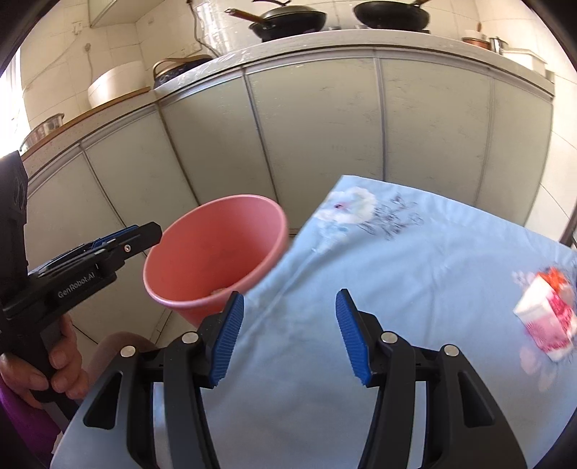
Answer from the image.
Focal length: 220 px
1. From where this photo was taken, how far away is the spot at pixel x=234, y=198?
Options: 0.37 m | 0.19 m | 0.09 m | 0.05 m
0.37 m
2. Ranking the spot at pixel x=371, y=270 and the spot at pixel x=294, y=182 by distance from the camera, which comes out farther?
Options: the spot at pixel x=371, y=270 | the spot at pixel x=294, y=182
the spot at pixel x=294, y=182
3. How far away does the spot at pixel x=371, y=333 sit from the point where this was shot?
Options: 0.04 m | 0.15 m | 0.08 m
0.08 m
4. What's the depth of the spot at pixel x=238, y=200 in this frame?
Options: 0.25 m | 0.37 m | 0.17 m
0.37 m
5. The spot at pixel x=238, y=200 from the spot at pixel x=371, y=333, distance?
Options: 1.82 m | 0.58 m | 0.33 m | 1.03 m
0.33 m
6. The spot at pixel x=387, y=121: less than 0.87 m from camera?
Options: Yes | No
Yes
7. How far do you reckon the spot at pixel x=387, y=121 is from the spot at pixel x=294, y=182?
Options: 0.08 m | 0.23 m | 0.38 m | 0.14 m
0.38 m
